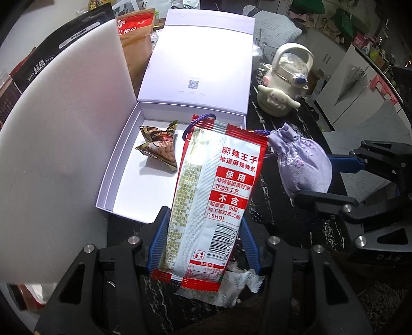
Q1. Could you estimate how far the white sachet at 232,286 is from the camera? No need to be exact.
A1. 18 cm.

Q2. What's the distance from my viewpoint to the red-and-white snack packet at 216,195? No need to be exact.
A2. 10 cm.

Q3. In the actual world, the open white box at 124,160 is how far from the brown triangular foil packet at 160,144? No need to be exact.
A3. 9 cm.

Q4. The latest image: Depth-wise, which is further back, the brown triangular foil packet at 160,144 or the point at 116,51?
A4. The brown triangular foil packet at 160,144.

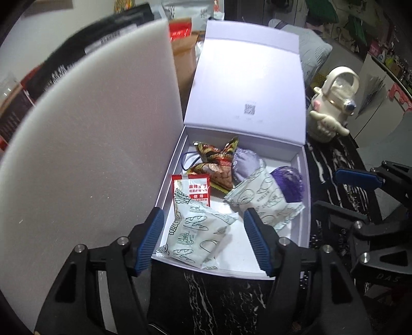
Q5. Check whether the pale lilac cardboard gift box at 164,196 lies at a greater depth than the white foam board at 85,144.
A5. Yes.

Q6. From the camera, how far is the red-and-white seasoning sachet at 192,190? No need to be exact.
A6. 24 cm.

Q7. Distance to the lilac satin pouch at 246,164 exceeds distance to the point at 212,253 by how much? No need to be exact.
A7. 7 cm.

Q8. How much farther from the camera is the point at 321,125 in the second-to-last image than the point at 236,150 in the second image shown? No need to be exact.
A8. 118 cm.

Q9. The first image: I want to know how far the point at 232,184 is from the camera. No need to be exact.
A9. 10 cm.

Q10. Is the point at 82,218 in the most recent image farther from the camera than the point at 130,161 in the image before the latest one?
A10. No.

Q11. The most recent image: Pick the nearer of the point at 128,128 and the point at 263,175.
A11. The point at 128,128.

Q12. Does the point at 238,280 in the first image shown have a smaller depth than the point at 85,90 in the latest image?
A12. No.

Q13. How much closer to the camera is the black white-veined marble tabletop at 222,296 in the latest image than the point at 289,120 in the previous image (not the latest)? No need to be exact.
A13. 20 cm.

